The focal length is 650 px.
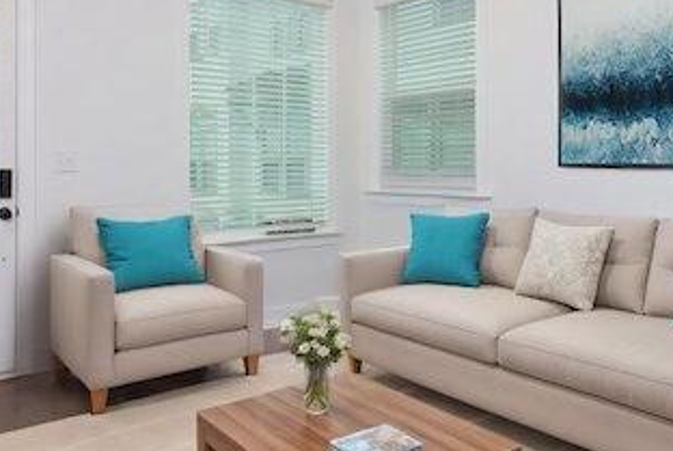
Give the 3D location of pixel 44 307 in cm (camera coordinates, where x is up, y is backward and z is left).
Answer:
(-47, -360, 167)

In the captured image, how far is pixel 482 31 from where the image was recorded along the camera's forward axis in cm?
424

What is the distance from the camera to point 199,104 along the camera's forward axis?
168 inches

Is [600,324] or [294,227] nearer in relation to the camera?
[600,324]

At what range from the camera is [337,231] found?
5.04 meters

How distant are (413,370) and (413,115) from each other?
2.16m

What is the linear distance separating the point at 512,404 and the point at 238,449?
1.32 metres

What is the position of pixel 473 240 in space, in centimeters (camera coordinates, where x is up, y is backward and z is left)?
(-8, -363, -73)

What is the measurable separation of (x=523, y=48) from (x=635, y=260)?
4.97ft

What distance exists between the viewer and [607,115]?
3.65 meters

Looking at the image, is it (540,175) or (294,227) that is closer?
(540,175)

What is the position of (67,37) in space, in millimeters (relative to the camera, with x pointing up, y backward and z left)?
(1065, -3613, 1530)

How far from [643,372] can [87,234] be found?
2.72 meters

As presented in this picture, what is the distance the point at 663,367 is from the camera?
2.30 metres

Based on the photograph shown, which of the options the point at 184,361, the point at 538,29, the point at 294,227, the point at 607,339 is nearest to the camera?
the point at 607,339

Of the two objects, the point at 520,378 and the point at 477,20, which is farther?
the point at 477,20

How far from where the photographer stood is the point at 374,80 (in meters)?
5.01

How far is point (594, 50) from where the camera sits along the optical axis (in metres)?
3.68

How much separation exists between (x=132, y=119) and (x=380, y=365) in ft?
6.78

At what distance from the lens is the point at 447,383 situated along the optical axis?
3041mm

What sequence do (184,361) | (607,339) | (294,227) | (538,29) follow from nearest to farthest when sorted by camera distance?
(607,339)
(184,361)
(538,29)
(294,227)

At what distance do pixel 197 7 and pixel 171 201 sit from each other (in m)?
1.28

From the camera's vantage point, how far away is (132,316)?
3048 millimetres
